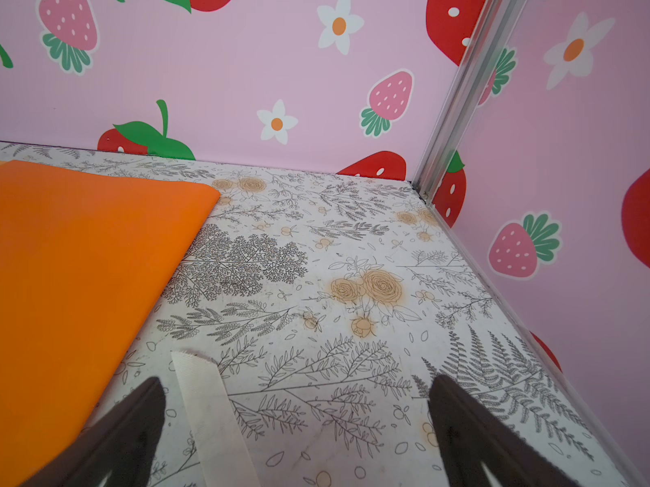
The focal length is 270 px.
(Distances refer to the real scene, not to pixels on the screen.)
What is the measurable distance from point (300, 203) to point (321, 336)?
0.190 metres

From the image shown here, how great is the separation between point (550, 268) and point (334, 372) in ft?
0.917

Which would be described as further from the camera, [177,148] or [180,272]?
[177,148]

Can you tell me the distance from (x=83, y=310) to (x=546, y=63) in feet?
1.716

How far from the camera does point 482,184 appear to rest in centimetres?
42.4

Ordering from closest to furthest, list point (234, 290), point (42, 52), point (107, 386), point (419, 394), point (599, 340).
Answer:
point (107, 386) → point (419, 394) → point (234, 290) → point (599, 340) → point (42, 52)

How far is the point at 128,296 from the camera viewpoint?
208 millimetres

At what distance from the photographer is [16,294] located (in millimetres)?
189

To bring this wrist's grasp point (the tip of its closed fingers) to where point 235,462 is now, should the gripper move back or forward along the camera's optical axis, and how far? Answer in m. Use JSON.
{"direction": "forward", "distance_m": 0.061}

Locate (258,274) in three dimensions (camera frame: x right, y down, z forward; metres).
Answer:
(-0.066, 0.028, 0.262)

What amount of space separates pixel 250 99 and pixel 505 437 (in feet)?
1.455

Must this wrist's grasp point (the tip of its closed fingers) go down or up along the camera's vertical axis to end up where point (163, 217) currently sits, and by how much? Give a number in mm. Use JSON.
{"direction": "up", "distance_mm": 75}

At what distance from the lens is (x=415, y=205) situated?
429mm

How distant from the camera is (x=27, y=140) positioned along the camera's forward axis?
373 millimetres

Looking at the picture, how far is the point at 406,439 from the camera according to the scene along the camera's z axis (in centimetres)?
18.7

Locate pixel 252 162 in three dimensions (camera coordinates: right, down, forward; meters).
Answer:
(-0.126, -0.130, 0.459)

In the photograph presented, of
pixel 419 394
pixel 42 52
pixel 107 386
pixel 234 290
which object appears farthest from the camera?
pixel 42 52

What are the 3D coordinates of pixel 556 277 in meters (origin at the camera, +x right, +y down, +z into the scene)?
(0.250, 0.034, 0.326)

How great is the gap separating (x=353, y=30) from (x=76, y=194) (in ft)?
1.313

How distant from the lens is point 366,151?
19.07 inches

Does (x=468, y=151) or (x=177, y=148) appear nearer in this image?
(x=177, y=148)

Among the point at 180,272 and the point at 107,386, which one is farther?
the point at 180,272

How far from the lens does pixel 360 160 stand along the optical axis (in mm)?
494

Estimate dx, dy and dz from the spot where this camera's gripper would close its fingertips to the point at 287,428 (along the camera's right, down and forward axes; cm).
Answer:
(-1.3, 6.1, 7.9)

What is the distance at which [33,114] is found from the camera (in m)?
0.356

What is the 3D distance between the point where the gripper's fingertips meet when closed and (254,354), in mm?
121

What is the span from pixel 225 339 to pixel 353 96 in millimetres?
378
